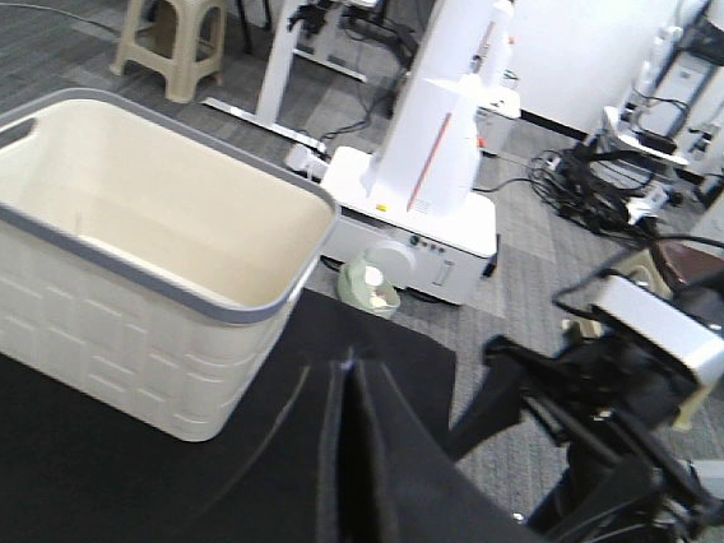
white wall (x, y) ... [586, 27]
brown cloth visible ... False.
white stand in frame ... True.
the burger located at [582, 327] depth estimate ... Can't see any burger.
the beige stool located at [181, 14] depth value ... 2.60 m.
